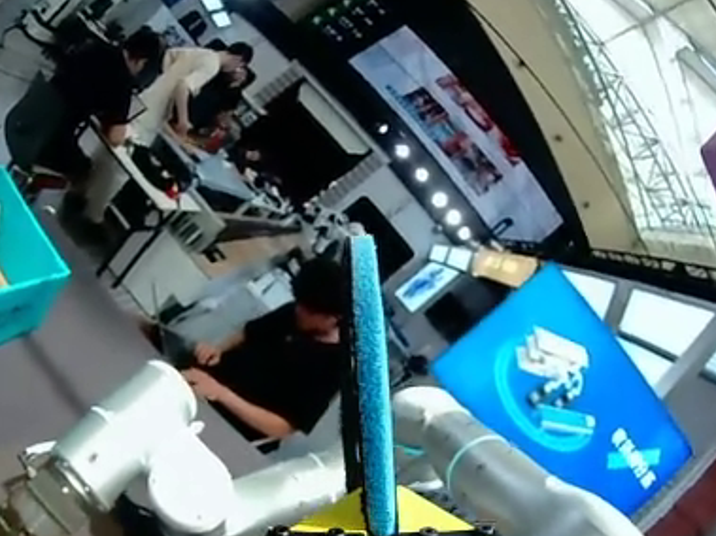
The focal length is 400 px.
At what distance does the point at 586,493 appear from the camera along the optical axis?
257mm

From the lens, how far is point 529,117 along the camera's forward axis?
5570mm

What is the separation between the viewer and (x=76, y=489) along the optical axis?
0.287m

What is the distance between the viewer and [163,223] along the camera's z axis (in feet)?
7.102

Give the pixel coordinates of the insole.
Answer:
(373, 384)

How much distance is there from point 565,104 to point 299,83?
160.14 inches

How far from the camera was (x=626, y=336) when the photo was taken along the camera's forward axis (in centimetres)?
301.8

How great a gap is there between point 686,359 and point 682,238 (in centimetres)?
397.2

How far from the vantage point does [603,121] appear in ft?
16.478

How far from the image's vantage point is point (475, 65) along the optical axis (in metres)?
5.426

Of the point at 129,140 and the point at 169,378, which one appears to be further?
the point at 129,140

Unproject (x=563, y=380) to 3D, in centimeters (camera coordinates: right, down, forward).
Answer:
(77.3, 40.1, 131.4)

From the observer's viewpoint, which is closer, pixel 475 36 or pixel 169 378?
pixel 169 378

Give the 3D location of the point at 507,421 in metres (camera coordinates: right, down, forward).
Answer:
(0.556, 0.561, 1.332)

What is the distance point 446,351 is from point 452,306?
453.2cm

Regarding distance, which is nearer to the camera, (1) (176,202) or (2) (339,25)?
(1) (176,202)

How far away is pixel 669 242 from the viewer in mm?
4309

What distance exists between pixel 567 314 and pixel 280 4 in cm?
651.5
